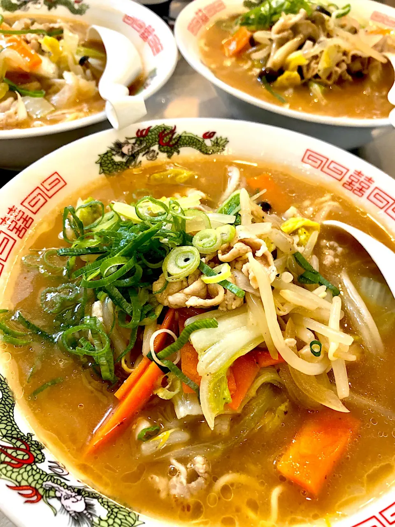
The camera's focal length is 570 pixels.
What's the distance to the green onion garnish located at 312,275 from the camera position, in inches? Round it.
It's roughly 12 inches from the lens.

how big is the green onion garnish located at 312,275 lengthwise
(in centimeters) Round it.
3 centimeters end to end.

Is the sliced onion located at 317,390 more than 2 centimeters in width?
No

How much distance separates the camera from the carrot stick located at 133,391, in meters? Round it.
The carrot stick located at 133,391 sits about 0.26 meters away.

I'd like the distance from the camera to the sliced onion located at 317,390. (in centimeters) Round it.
27 centimeters.

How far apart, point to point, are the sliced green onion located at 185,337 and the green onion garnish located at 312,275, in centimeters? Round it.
Just about 8 centimeters.

